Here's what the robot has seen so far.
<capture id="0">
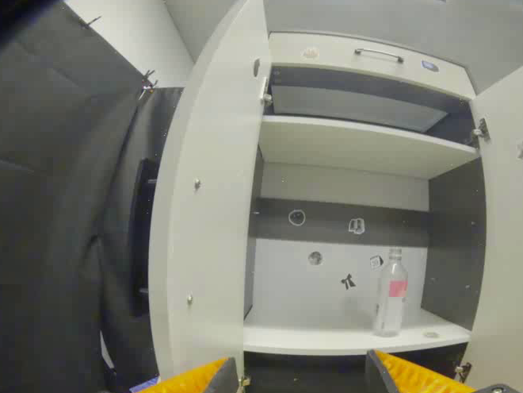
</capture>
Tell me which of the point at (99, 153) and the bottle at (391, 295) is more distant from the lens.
Farther: the point at (99, 153)
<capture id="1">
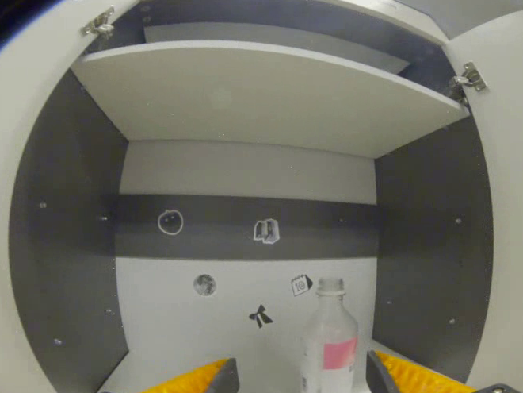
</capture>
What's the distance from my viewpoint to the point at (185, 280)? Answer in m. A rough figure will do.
Somewhere near 0.40 metres.
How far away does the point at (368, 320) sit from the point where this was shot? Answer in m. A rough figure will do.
0.43 metres, roughly.
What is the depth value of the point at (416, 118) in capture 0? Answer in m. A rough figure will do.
Roughly 0.59 metres from the viewpoint.
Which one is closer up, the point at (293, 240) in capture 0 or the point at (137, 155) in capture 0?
Going with the point at (293, 240) in capture 0.
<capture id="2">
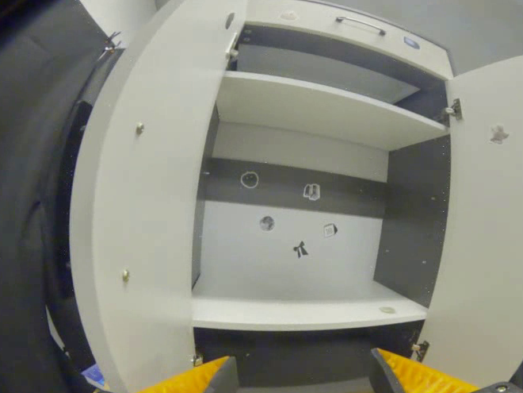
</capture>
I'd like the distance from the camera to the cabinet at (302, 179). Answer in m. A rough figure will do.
I'd estimate 0.67 metres.
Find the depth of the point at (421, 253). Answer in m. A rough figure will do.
I'd say 0.48 metres.
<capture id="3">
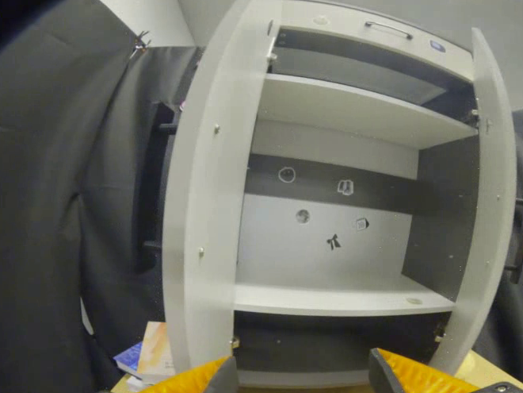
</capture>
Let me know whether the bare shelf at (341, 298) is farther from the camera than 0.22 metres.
yep
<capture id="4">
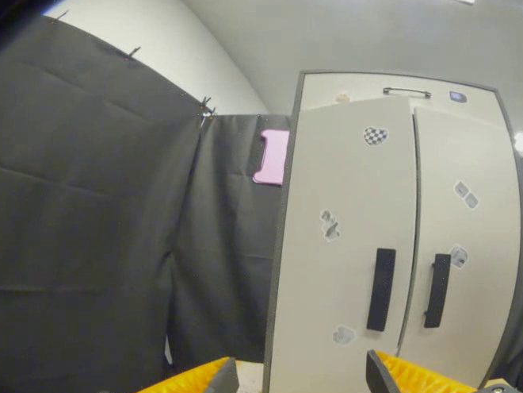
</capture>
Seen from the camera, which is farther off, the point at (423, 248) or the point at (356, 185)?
My answer is the point at (356, 185).
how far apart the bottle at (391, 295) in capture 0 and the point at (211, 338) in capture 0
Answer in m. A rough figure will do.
0.36 metres
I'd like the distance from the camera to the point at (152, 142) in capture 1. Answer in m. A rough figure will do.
Close to 0.44 metres.
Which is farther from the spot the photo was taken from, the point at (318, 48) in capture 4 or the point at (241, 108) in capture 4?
The point at (241, 108) in capture 4 sits farther back.
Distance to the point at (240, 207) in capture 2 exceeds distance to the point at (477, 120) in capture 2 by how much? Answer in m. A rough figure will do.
Roughly 0.30 metres.
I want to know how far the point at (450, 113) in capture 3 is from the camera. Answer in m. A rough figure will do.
I'd say 0.50 metres.
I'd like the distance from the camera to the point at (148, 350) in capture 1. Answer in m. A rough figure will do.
Around 0.35 metres.
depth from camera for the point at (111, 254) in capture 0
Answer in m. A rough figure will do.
Roughly 0.84 metres.
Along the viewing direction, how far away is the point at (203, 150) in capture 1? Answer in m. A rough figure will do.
Around 0.45 metres.
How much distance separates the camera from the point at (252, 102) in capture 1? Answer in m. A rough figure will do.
Roughly 0.32 metres.
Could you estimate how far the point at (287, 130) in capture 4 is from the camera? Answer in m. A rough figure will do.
I'd say 1.08 metres.
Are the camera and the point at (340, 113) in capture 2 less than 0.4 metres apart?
nope
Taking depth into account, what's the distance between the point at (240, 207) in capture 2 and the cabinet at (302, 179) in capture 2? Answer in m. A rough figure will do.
Around 0.18 metres.
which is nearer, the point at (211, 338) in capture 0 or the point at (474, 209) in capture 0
Should be the point at (211, 338) in capture 0.
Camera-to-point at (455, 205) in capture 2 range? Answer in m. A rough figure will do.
Roughly 0.40 metres from the viewpoint.
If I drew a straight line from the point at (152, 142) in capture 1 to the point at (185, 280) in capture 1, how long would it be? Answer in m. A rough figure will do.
Roughly 0.29 metres in a straight line.
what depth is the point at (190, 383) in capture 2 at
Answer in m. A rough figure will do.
About 0.09 metres from the camera.
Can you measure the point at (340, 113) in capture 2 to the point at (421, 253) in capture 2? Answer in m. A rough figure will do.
That's roughly 0.40 metres.
